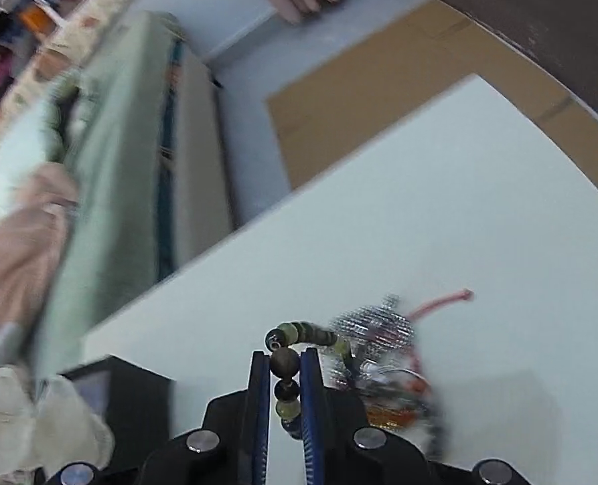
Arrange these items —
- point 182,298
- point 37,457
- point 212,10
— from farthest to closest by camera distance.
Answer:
point 212,10, point 182,298, point 37,457

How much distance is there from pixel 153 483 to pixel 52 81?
1925 millimetres

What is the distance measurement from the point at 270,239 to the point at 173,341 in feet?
0.370

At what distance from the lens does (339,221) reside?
278mm

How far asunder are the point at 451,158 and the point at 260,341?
17.2 cm

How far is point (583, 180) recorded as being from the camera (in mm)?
185

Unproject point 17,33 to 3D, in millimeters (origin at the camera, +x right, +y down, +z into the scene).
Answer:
(-1736, -1337, 1881)

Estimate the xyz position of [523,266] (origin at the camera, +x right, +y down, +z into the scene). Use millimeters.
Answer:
(115, 12, 189)

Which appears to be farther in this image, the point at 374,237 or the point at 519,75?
the point at 519,75

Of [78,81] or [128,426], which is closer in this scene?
[128,426]

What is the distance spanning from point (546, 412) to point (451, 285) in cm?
8.6

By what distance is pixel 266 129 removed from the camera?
1253 millimetres

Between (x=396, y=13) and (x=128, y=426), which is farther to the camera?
(x=396, y=13)

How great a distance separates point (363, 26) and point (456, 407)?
137.9 centimetres

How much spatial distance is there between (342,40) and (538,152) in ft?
4.121

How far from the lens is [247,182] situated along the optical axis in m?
1.166

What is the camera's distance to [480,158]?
23.4 centimetres

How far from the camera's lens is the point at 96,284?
18.61 inches

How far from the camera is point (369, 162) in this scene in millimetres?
288

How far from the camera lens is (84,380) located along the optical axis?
0.857ft

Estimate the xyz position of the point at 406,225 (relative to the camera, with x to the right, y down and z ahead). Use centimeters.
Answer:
(6.5, -1.1, 24.4)

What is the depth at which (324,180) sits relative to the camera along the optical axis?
30.4 cm

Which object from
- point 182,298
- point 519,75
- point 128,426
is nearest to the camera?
point 128,426
